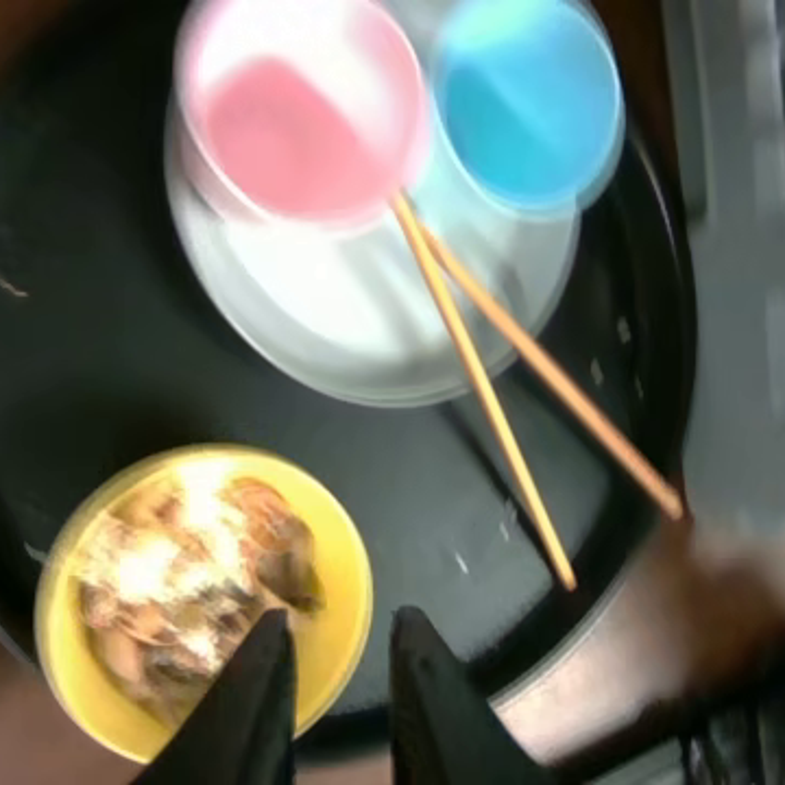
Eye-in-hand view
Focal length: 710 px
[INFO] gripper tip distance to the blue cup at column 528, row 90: 24cm.
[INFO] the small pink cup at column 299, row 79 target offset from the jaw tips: 2cm left, 6cm up, 19cm forward.
